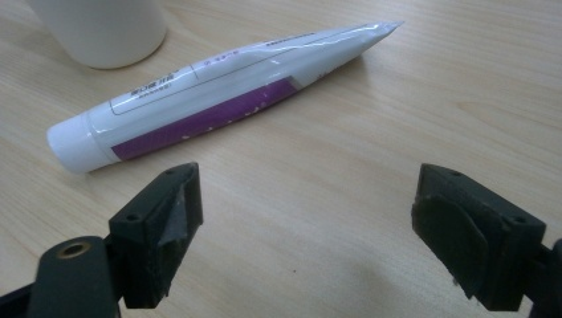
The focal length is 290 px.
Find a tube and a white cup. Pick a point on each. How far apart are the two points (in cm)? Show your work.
Tube: at (218, 90), depth ≈ 15.3 cm
White cup: at (108, 32), depth ≈ 17.3 cm
Gap across the image ≈ 8.2 cm
Depth gap = 17.3 − 15.3 = 2.0 cm
Total distance = √(gap across the image² + depth gap²) = √(8.2² + 2.0²) = 8.4 cm
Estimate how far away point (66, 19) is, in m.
0.16
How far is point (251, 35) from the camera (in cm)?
21.5
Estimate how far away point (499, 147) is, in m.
0.16
